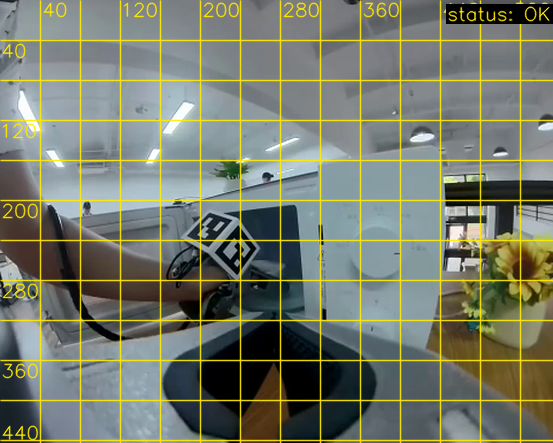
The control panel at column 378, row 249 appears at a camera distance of 4.3 inches.
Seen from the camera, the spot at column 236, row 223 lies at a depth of 9.1 inches.
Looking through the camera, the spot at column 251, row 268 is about 10.4 inches away.
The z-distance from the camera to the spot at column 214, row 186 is 229.5 inches.
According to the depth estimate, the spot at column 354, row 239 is 4.7 inches from the camera.
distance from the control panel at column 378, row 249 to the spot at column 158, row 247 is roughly 15.9 inches
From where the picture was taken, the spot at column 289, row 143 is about 190.0 inches away.
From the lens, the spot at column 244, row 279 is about 9.7 inches away.
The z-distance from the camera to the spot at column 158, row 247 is 13.3 inches.
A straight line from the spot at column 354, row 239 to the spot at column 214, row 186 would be 245.9 inches long.
